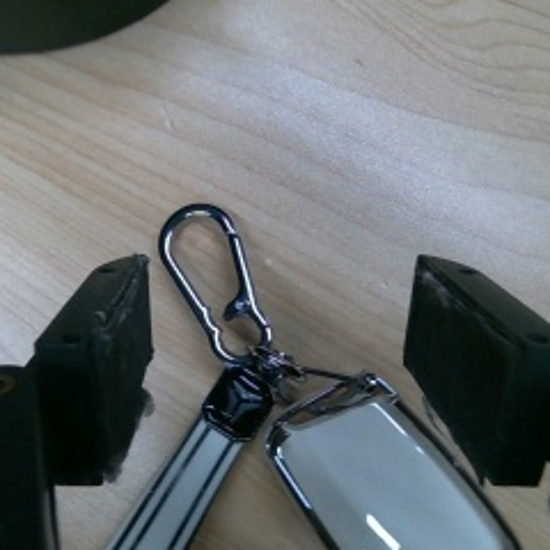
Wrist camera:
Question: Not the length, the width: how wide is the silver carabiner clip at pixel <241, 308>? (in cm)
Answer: Approx. 1.9 cm.

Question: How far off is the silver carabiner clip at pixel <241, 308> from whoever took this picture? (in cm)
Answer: Approx. 13.8 cm.

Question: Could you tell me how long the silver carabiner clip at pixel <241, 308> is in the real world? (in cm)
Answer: Approx. 4.7 cm.

